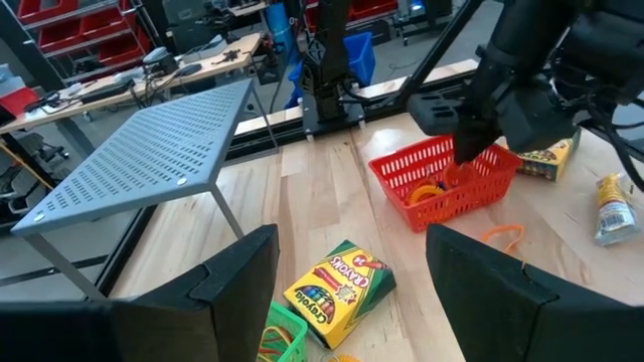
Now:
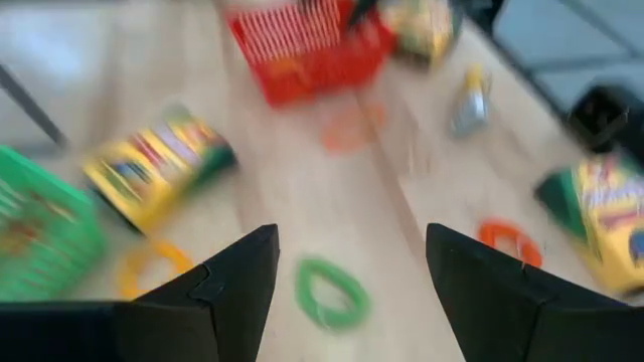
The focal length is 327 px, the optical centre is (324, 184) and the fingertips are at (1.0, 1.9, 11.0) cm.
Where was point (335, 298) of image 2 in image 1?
out of view
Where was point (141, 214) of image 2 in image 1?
[330, 331]
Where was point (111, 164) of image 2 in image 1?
[302, 289]
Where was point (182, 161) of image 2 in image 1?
[354, 284]
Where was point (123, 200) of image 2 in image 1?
[313, 318]
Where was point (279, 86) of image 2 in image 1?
[418, 215]
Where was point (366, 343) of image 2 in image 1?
out of view
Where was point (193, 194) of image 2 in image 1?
[364, 312]
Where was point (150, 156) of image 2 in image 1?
[329, 281]
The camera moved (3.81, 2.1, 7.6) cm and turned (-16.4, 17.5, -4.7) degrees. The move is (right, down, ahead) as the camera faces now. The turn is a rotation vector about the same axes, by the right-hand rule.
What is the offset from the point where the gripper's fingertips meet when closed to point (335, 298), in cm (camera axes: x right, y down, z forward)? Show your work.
In image 1: out of view, so can't triangulate
Depth by eye: about 23.0 cm
Right of the camera = (x - centre x) * depth / focal length = (335 - 324) * 23.0 / 327 = 0.8 cm
Down from the camera = (y - centre y) * depth / focal length = (298 - 184) * 23.0 / 327 = 8.0 cm
Offset = (right, down, depth) - fingertips = (0.8, 8.0, 23.0) - (1.0, 1.9, 11.0) = (-0.2, 6.1, 12.0) cm
Between the fingers? no
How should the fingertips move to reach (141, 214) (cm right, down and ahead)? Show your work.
In image 1: (330, 331)
Lens distortion: small
Without the rotation = (330, 331) rotated by (16.4, -17.5, 4.7) degrees = (223, 228)
Disparity in x = 223 - 141 = 82 px
Pixels from centre = 223 - 324 = -101 px
Depth = (focal length * move right - pixels from centre * move ahead) / disparity = (327 * 3.81 - (-101) * 7.6) / 82 = (1245.87 - (-767.6)) / 82 = 2013.47 / 82 = 24.6 cm
Right of the camera = (x - centre x) * depth / focal length = (141 - 324) * 24.6 / 327 = -13.8 cm
Down from the camera = (y - centre y) * depth / focal length = (214 - 184) * 24.6 / 327 = 2.3 cm
Offset = (right, down, depth) - fingertips = (-13.8, 2.3, 24.6) - (1.0, 1.9, 11.0) = (-14.8, 0.4, 13.6) cm
Between the fingers? no
